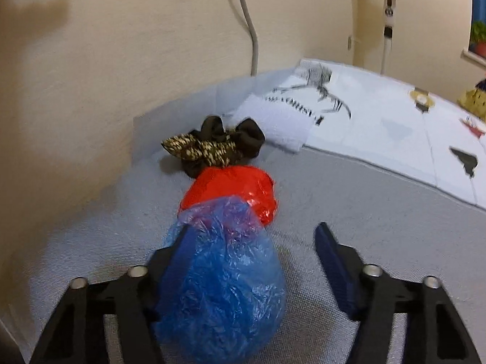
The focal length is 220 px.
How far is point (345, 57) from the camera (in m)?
0.971
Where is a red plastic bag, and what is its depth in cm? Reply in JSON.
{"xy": [245, 182], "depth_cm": 17.3}
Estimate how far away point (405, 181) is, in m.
0.195
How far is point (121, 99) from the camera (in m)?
0.164
